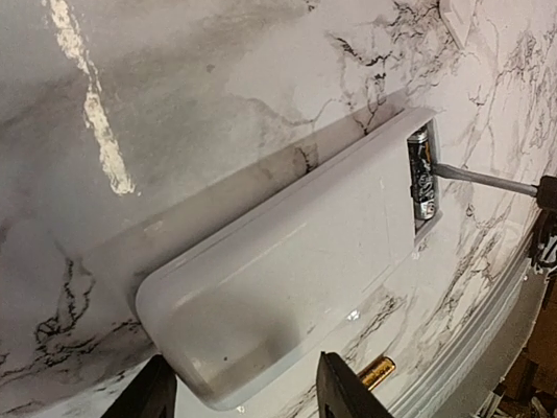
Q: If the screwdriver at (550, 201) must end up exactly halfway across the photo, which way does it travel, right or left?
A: Left
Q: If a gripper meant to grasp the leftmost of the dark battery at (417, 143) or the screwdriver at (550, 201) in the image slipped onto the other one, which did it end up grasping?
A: The screwdriver
